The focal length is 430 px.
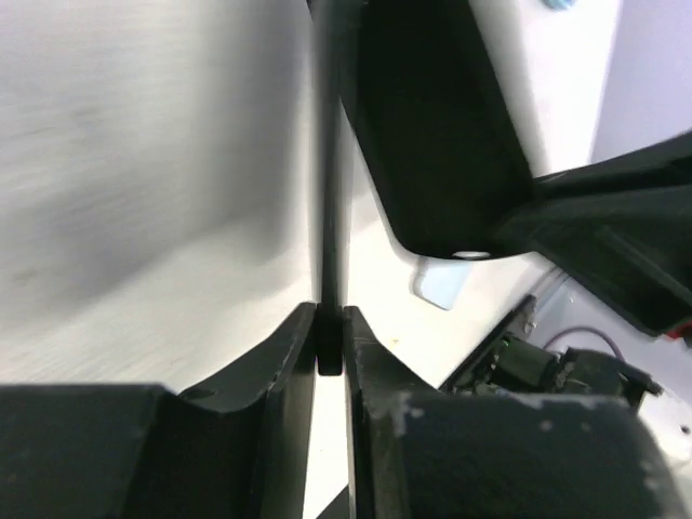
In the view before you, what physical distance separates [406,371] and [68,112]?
0.132 meters

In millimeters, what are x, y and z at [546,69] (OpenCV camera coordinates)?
(183, -175, 379)

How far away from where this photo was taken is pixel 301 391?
109mm

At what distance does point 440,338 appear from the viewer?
391 mm

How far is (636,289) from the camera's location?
168 mm

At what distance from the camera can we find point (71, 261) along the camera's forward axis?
0.488 feet

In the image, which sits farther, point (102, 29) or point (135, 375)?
point (135, 375)

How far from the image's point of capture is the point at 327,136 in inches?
5.29

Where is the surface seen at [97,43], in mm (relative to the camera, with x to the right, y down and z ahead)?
(-79, -71, 135)

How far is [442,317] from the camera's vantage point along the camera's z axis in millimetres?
381

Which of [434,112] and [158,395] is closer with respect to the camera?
[158,395]

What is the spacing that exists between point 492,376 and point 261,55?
0.430 m

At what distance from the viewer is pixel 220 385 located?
7.8 centimetres

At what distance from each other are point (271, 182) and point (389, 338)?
171mm

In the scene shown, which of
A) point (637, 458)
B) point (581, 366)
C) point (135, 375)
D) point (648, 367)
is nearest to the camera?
point (637, 458)

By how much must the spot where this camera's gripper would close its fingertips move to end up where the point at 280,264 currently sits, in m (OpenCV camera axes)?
(-0.028, -0.017, 0.071)

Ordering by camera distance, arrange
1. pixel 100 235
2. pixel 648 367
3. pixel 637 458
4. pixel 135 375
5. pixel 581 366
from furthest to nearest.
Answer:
pixel 648 367
pixel 581 366
pixel 135 375
pixel 100 235
pixel 637 458

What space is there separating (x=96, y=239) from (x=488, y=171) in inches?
5.83

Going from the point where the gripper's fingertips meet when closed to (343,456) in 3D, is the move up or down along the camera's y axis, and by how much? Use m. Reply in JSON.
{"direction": "down", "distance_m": 0.133}

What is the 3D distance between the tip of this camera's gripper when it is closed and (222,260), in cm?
7.0

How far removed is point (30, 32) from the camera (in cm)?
12.2

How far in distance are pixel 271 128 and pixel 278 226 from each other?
0.047 meters

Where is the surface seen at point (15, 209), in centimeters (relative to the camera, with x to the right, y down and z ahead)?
(-10.4, -1.7, 13.2)

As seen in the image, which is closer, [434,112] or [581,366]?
[434,112]

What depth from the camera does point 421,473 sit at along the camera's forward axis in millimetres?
30

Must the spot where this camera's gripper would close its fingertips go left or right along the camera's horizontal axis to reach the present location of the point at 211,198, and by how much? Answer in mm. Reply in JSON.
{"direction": "left", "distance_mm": 51}

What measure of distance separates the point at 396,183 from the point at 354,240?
87 millimetres
